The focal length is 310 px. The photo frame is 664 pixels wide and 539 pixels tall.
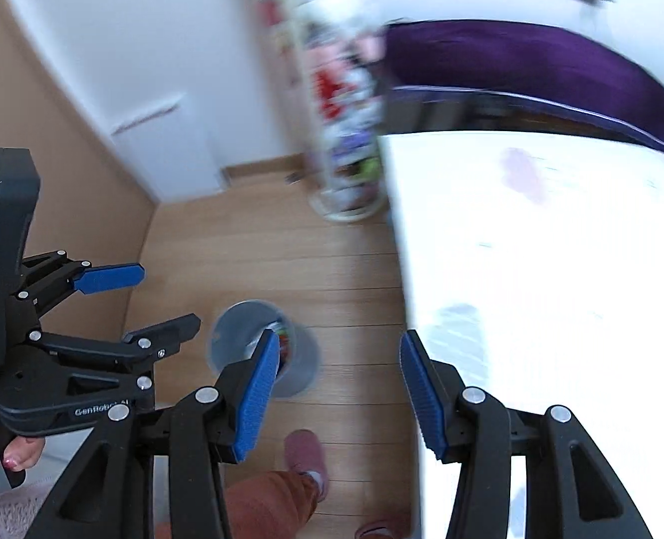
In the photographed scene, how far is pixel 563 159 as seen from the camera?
50.2cm

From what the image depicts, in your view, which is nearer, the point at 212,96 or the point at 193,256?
the point at 212,96

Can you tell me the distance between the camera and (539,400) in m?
0.343

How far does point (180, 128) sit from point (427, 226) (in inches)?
38.16

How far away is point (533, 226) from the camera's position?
17.82 inches

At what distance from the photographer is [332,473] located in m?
0.755

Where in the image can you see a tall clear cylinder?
(345, 129)

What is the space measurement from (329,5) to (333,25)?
1.90 inches

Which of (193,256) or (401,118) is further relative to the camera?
(193,256)

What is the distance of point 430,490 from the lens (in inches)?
12.73

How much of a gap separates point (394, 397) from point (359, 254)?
0.480 m

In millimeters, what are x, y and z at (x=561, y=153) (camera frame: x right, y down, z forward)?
(514, -256, 508)

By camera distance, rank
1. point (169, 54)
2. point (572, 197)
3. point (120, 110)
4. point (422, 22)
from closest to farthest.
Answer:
1. point (572, 197)
2. point (422, 22)
3. point (169, 54)
4. point (120, 110)

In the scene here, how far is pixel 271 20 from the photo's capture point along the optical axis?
19.46 inches

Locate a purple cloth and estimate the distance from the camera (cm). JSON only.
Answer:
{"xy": [539, 70], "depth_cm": 47.8}

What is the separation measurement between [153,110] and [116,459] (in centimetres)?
119.9

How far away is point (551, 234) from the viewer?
44.1cm

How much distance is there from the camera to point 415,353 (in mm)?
103

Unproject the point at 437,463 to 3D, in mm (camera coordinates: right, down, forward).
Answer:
(141, 266, 339)
